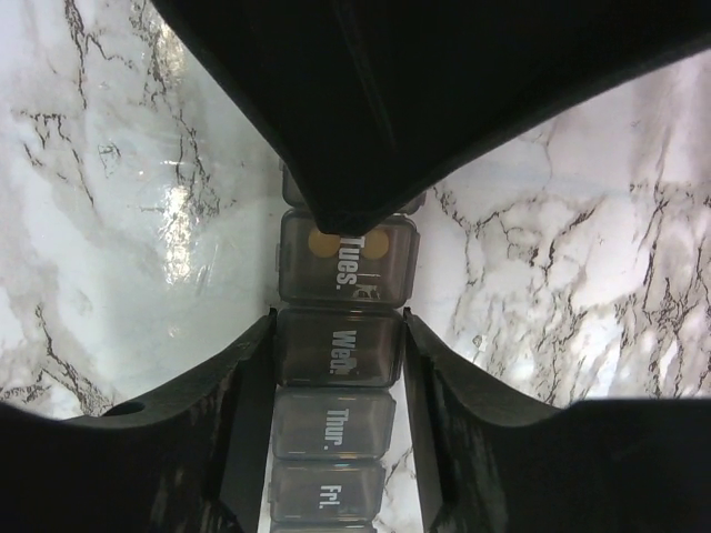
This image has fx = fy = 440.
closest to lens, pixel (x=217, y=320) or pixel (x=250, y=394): pixel (x=250, y=394)
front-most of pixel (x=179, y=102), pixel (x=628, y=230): pixel (x=179, y=102)
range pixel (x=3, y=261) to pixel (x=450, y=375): 141 mm
